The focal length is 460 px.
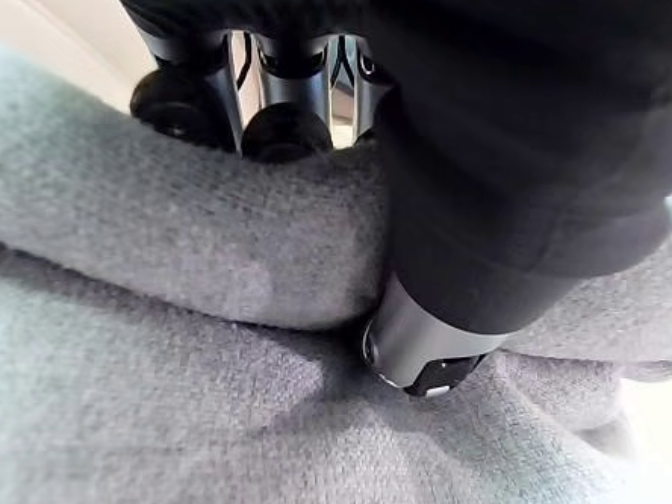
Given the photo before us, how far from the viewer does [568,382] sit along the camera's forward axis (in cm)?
10.2

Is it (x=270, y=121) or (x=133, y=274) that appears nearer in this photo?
(x=133, y=274)

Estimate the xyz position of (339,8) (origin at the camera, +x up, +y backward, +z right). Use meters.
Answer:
(0.042, -0.078, 0.001)

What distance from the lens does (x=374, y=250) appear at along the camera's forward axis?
77 mm

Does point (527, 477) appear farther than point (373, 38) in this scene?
Yes

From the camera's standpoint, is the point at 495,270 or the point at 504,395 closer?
the point at 495,270

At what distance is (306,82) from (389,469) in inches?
4.04

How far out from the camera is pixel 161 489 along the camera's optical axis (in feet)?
0.242

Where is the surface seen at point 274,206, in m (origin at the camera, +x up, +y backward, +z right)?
(0.007, -0.076, -0.010)

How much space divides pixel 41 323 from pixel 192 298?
0.076 feet

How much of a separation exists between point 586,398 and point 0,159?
0.120 metres

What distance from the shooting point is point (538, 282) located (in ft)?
0.205

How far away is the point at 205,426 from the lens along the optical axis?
0.257ft

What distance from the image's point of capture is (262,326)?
0.283 feet

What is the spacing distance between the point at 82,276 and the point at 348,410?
52mm

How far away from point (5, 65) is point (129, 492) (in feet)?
0.213

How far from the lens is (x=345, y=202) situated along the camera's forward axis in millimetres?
75

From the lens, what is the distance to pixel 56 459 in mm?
72

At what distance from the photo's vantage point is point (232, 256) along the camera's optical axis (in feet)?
0.250

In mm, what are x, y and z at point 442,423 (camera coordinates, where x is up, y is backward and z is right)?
(-34, -90, 22)
